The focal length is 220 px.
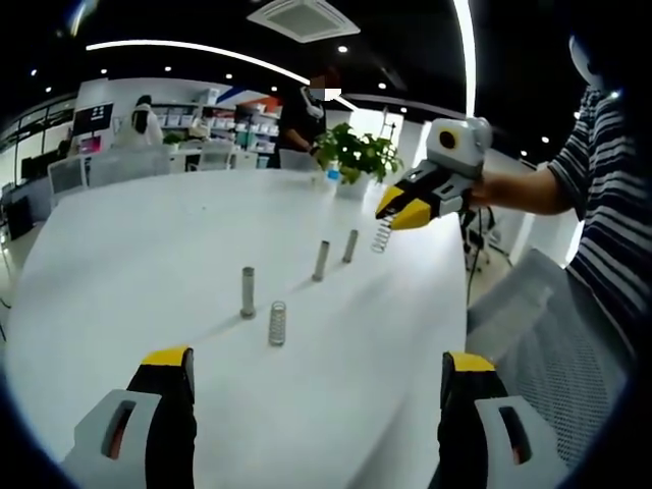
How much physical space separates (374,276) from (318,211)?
32.9 centimetres

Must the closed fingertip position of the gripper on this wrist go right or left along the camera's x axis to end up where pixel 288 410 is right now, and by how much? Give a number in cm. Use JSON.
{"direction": "left", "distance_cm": 3.0}

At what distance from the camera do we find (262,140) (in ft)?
13.946

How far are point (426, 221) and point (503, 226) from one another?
16.968ft

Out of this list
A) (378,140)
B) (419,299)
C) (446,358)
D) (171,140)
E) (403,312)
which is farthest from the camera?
(171,140)

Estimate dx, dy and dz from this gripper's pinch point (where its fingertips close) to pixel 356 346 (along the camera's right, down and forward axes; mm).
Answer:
(31, 39, 91)

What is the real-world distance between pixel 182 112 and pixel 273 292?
4981mm

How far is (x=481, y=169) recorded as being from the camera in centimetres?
21.2

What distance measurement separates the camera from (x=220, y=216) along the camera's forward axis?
0.439 m

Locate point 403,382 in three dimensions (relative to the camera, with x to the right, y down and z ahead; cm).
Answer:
(7.8, 12.6, 17.1)

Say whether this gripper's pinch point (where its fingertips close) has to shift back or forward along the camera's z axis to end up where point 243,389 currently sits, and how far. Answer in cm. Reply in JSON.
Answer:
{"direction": "forward", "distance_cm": 2.4}

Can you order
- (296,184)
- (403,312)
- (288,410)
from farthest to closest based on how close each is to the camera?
(296,184), (403,312), (288,410)

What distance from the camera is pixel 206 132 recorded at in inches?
113.55

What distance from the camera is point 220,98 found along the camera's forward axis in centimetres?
356.1

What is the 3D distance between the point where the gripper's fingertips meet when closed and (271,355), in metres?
0.088

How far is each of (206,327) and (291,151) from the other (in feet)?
4.762

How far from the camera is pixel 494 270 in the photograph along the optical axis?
9.821 ft

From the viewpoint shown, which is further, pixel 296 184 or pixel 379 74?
pixel 379 74

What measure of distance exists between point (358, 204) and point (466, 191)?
622 millimetres

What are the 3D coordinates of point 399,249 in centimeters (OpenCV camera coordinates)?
(17.9, -0.8, 48.1)

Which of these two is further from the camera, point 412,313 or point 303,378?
point 412,313

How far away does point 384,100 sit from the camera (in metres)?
3.994

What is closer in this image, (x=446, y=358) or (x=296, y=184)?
(x=446, y=358)

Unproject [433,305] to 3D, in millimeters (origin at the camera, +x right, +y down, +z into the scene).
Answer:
(174, 83, 301)

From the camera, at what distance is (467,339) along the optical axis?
288 mm

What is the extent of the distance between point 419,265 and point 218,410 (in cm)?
42.6

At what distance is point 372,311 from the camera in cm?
26.6
